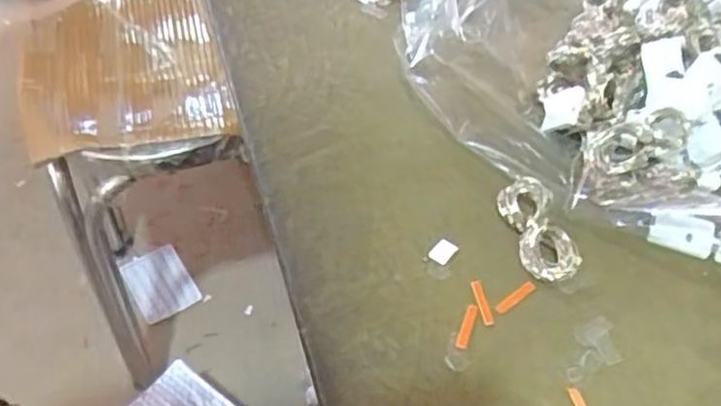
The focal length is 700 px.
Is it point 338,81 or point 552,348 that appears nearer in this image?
point 552,348

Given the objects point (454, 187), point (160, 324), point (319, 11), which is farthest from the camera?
point (160, 324)

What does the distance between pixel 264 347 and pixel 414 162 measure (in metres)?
0.756

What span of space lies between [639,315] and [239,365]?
81.4 centimetres

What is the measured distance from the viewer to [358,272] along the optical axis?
31.3 cm

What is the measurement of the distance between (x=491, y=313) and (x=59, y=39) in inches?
26.14

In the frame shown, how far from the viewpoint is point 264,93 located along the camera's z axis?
0.379m

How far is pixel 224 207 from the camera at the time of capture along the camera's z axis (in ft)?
3.994

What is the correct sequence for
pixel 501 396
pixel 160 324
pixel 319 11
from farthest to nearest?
pixel 160 324, pixel 319 11, pixel 501 396

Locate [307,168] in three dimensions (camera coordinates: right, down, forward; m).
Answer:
(-0.027, -0.017, 0.351)

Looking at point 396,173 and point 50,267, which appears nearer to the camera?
point 396,173

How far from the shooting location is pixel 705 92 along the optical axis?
32.6 cm

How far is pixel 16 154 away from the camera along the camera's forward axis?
1.285 metres

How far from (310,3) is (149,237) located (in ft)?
2.760

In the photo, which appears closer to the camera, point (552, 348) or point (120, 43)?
point (552, 348)

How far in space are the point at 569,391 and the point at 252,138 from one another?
0.193 meters

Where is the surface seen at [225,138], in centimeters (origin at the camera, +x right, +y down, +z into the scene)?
(-13.4, -6.4, 69.5)

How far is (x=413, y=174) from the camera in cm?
35.3

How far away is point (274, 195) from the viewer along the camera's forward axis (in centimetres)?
34.0

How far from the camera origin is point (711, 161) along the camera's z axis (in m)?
0.336

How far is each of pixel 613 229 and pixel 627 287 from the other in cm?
3.1

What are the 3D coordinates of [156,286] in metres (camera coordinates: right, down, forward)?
(-0.326, 0.134, 1.104)

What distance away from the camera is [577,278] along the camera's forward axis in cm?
31.3
